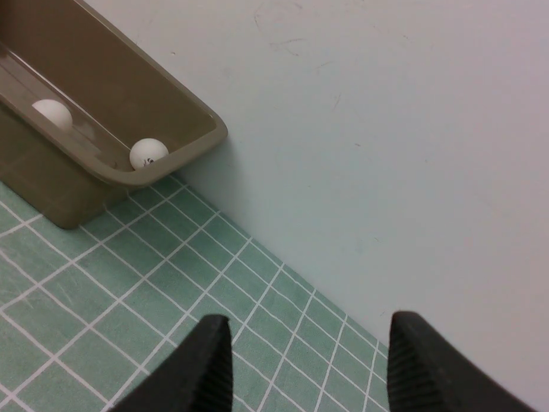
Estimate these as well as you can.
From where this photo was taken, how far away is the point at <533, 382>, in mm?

~578 mm

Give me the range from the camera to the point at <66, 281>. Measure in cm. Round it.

~41 cm

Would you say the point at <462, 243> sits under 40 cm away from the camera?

no

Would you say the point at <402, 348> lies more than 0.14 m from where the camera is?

no

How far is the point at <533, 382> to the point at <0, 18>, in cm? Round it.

~69 cm

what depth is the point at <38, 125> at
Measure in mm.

~391 mm

